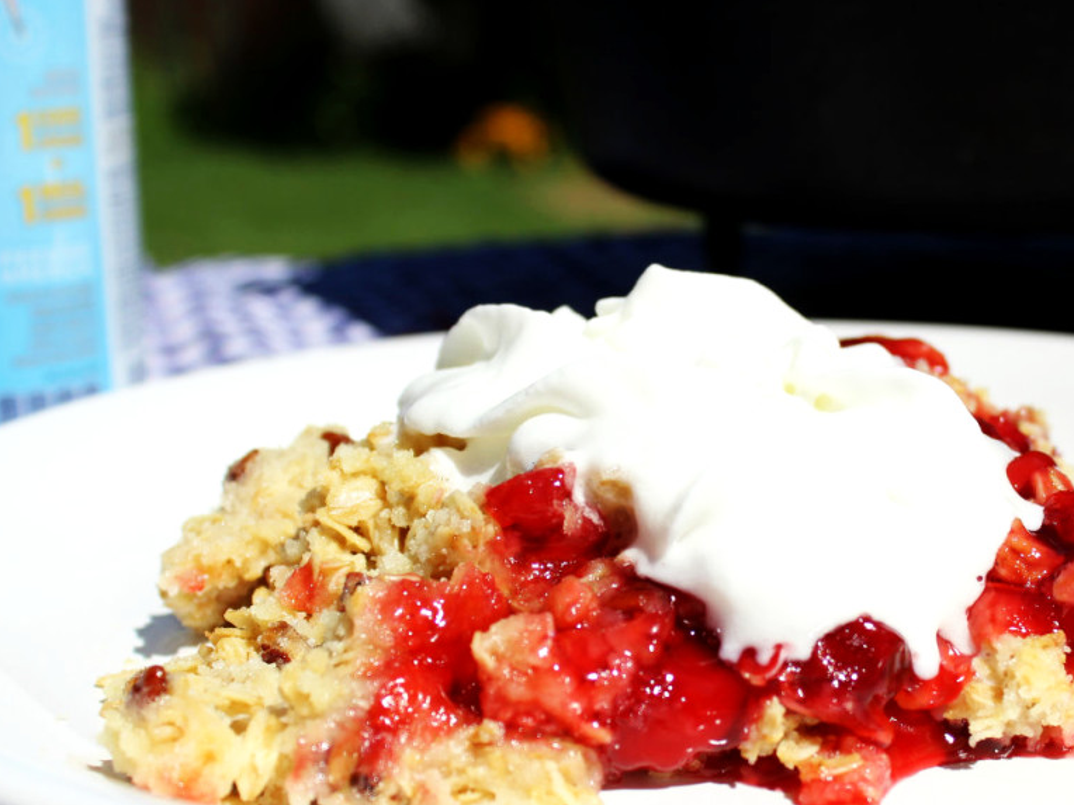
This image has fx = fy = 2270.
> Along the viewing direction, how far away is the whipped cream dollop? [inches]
11.2 inches
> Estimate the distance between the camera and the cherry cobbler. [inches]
10.8 inches
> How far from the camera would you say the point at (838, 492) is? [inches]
11.1 inches
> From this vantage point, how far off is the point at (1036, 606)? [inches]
11.5 inches
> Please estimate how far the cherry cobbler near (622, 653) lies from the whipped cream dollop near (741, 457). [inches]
1.2 inches
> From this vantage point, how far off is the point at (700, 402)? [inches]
11.6 inches
